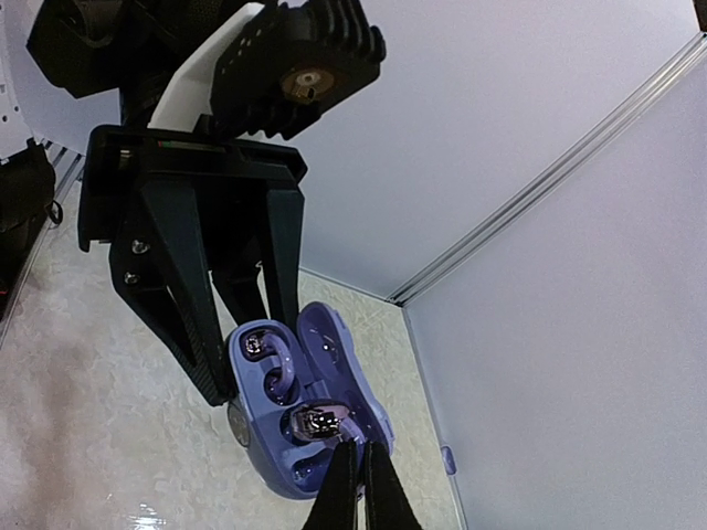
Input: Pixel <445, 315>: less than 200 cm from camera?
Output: Yes
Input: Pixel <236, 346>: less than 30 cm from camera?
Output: Yes
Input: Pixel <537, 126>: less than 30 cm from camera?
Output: No
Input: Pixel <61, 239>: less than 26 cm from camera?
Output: No
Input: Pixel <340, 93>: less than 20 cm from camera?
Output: Yes
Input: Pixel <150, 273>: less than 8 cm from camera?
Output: No
